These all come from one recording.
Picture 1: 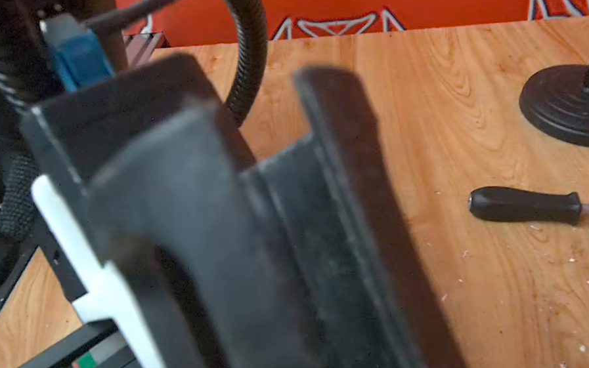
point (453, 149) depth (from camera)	391 millimetres
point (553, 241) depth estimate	302 millimetres
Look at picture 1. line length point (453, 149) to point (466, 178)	38 millimetres
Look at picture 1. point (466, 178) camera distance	362 millimetres
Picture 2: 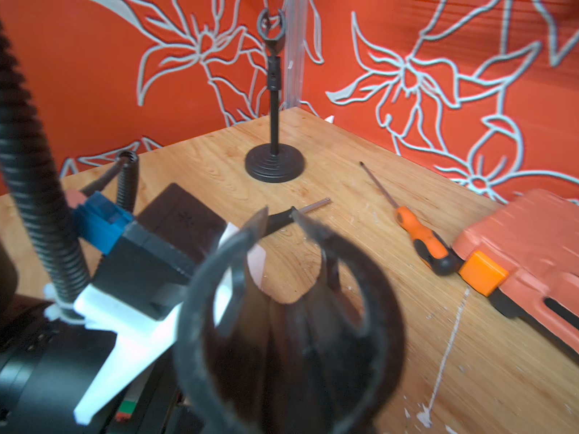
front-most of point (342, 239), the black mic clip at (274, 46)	point (342, 239)
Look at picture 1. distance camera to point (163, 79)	86 millimetres
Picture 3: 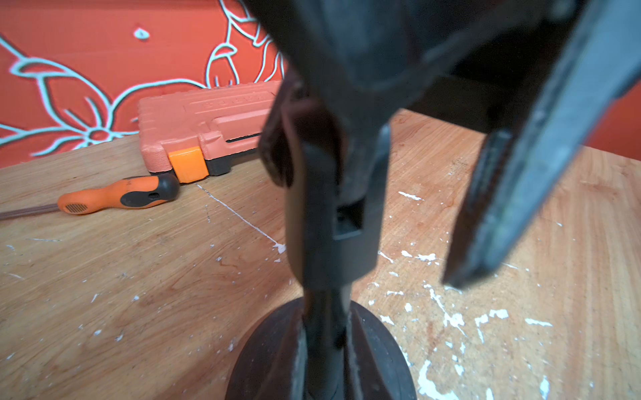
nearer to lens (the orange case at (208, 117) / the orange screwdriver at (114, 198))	the orange screwdriver
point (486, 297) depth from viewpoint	194 millimetres
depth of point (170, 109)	331 millimetres
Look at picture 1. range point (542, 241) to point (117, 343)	286 millimetres
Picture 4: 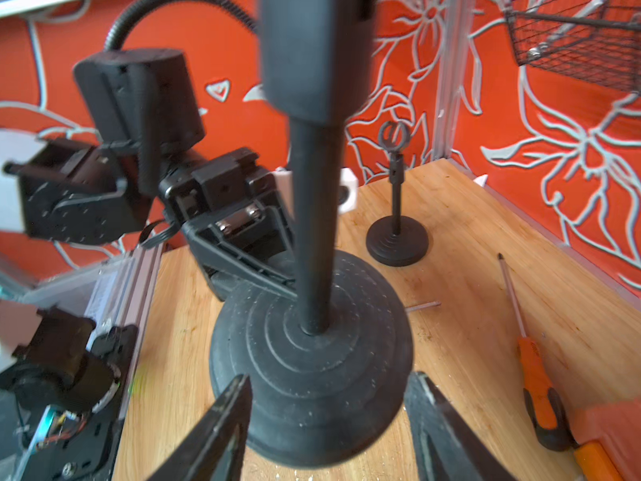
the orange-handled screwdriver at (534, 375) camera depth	303 millimetres
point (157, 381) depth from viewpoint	419 millimetres
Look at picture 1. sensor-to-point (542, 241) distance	304 millimetres
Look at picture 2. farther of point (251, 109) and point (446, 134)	point (251, 109)
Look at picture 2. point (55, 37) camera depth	371 millimetres
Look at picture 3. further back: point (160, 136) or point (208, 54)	point (208, 54)
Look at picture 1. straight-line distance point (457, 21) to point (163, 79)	617 millimetres
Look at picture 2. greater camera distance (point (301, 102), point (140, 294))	point (301, 102)
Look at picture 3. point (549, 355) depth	163 millimetres
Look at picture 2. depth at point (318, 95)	662 millimetres
